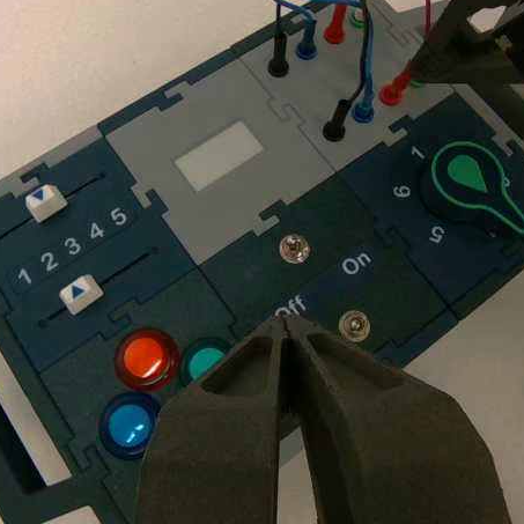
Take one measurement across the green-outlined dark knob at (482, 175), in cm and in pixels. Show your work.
True span ≈ 4.3 cm
Edge pixels: (472, 221), (488, 149)
Apparent span = √((488 − 472)² + (221 − 149)²) = 74 px
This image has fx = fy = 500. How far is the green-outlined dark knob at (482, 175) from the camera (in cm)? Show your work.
Distance from the camera = focal length × true span ÷ apparent span = 500 × 4.3 ÷ 74 = 29.1 cm
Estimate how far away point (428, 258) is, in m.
0.282
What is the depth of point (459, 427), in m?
0.074
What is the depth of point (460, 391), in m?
0.346
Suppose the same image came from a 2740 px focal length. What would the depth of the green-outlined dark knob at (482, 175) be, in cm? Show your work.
Distance from the camera = focal length × true span ÷ apparent span = 2740 × 4.3 ÷ 74 = 159.2 cm
